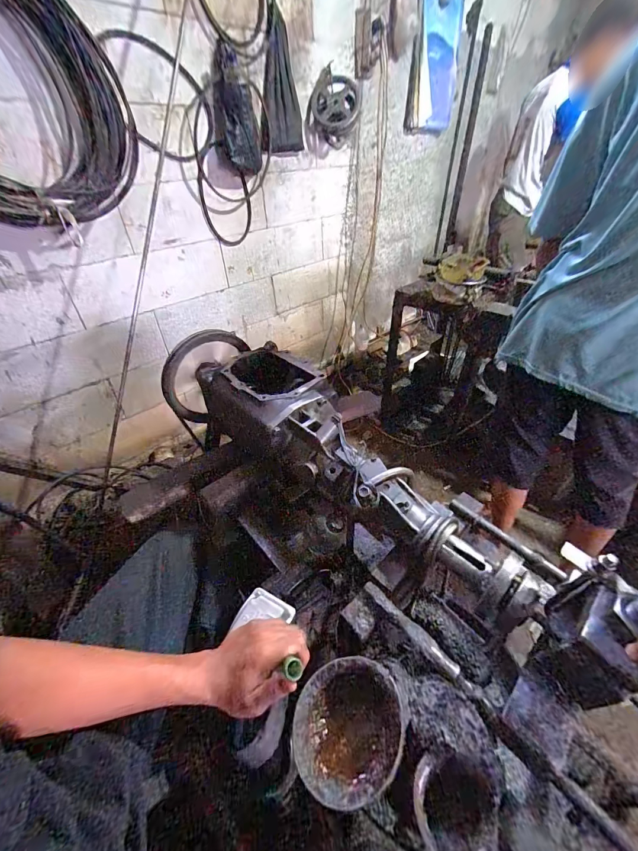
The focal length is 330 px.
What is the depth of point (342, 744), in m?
0.340
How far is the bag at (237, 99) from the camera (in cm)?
117.5
